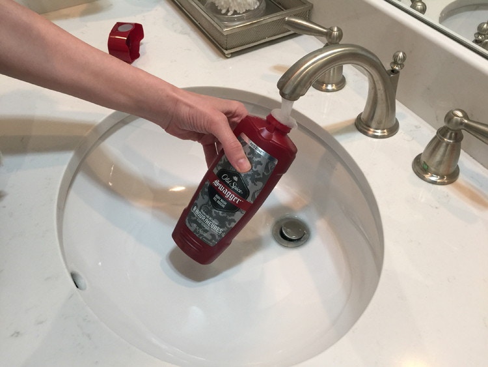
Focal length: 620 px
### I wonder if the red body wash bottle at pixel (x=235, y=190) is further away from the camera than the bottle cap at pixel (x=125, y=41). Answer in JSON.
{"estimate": false}

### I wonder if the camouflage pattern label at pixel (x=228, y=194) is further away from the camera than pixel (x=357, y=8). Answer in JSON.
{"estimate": false}

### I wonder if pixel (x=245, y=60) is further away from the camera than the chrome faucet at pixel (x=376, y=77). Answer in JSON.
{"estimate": true}

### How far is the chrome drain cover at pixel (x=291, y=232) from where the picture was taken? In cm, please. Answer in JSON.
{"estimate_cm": 92.0}

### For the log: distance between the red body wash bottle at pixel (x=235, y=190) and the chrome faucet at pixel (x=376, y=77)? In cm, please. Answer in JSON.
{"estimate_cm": 24.2}

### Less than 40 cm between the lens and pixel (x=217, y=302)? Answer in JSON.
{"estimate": false}

